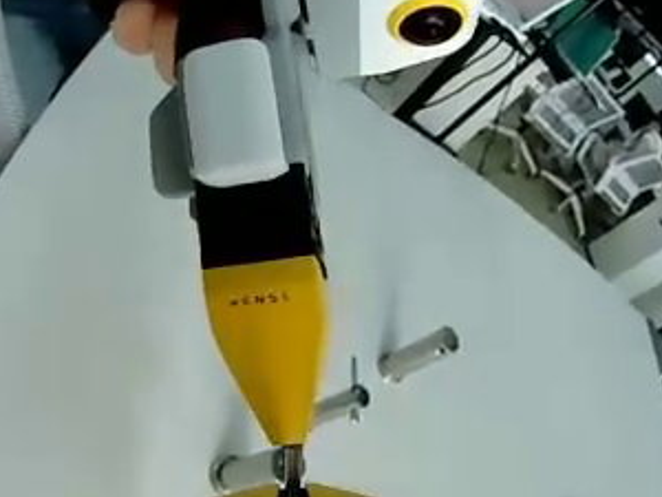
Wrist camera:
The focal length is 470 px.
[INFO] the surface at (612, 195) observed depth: 116.6 in.
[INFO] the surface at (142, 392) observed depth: 9.2 in.
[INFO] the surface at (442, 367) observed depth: 15.5 in.
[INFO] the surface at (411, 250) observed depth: 17.7 in.
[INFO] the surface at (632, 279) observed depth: 119.2 in.
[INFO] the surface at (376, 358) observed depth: 13.9 in.
